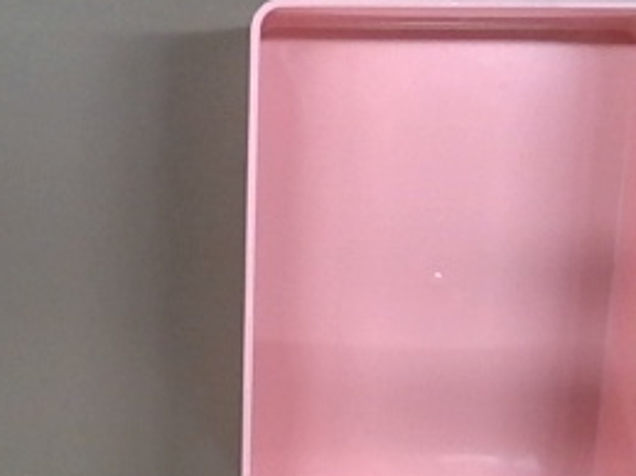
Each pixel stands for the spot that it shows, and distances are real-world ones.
straight-line distance the spot at x=57, y=467 to the spot at x=128, y=15 ... 28.2 centimetres
straight-line distance the spot at x=342, y=327 to the spot at x=462, y=288 ... 7.6 centimetres
straight-line distance the spot at x=158, y=258 to the spot at x=67, y=283 ... 5.7 centimetres
camera-to-spot at x=182, y=337 distance ... 57.7 centimetres
depth at the spot at x=342, y=327 ... 59.0 centimetres
